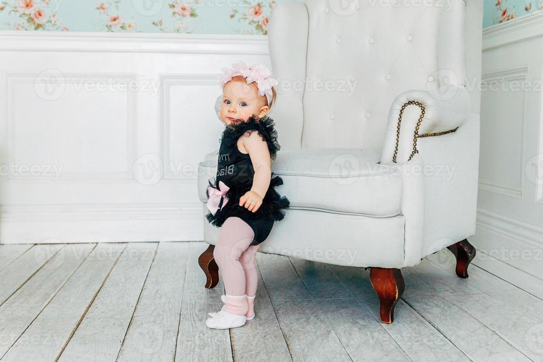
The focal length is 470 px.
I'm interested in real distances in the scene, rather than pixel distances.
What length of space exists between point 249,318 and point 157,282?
1.47 ft

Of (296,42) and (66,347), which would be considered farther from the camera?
(296,42)

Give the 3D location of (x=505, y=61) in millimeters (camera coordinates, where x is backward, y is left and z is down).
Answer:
(-1816, -903, -462)

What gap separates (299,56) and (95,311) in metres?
1.16

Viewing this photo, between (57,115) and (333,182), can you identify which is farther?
(57,115)

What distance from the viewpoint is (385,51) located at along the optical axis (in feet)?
5.58

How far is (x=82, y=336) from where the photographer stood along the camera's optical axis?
109 centimetres

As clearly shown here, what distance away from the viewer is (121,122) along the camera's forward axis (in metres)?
2.13

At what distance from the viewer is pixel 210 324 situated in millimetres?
1156

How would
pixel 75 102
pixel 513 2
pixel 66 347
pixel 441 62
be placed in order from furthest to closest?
pixel 75 102 → pixel 513 2 → pixel 441 62 → pixel 66 347

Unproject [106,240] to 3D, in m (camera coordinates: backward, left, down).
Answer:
(-2.13, 0.75, 0.27)

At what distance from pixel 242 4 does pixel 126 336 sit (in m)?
1.60

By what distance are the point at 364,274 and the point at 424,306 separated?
349 millimetres

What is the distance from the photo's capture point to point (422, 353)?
1.01 meters

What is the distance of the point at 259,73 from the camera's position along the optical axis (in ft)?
3.88

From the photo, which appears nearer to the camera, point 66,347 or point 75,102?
point 66,347

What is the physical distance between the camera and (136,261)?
5.90ft

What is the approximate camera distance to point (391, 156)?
1.21 m

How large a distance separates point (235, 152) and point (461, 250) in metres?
0.87

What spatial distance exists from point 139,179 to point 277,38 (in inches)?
35.5

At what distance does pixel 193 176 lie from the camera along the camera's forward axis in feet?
7.16

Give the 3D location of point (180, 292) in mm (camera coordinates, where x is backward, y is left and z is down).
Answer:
(-1438, 280, 340)

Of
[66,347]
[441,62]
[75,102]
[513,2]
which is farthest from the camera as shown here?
[75,102]
